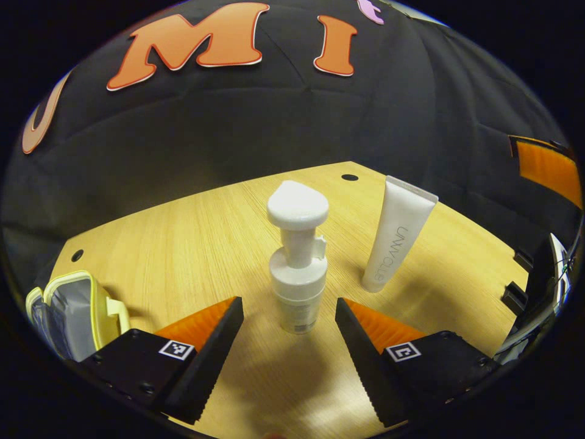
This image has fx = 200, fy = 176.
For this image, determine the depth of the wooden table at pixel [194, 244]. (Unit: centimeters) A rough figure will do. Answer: 33
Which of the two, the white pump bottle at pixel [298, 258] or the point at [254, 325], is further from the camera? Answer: point at [254, 325]
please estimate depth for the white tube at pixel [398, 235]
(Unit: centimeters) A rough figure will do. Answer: 16
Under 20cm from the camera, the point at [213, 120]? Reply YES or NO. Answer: NO.
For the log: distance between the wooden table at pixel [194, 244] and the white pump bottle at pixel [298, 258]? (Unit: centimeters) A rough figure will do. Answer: 29
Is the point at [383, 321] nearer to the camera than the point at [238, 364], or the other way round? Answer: point at [383, 321]
